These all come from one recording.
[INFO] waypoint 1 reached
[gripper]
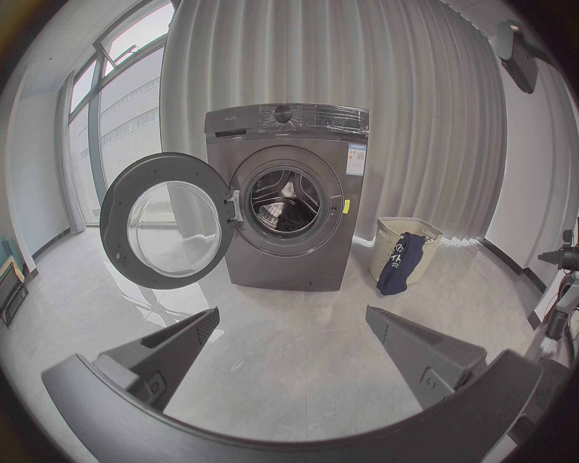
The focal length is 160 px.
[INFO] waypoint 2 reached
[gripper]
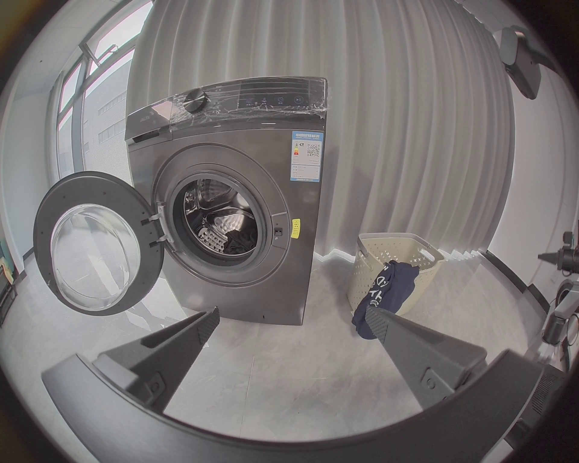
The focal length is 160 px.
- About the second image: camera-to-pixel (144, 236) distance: 37.0 cm
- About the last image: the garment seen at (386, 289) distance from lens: 45.4 cm
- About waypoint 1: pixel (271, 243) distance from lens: 67.9 cm
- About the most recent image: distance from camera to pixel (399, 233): 69.0 cm
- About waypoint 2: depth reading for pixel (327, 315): 67.8 cm
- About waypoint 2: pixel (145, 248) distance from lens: 37.8 cm
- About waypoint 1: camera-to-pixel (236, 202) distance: 60.6 cm
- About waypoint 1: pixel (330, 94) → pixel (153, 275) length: 126.4 cm
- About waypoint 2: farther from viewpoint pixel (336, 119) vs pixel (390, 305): Pixel (336, 119)
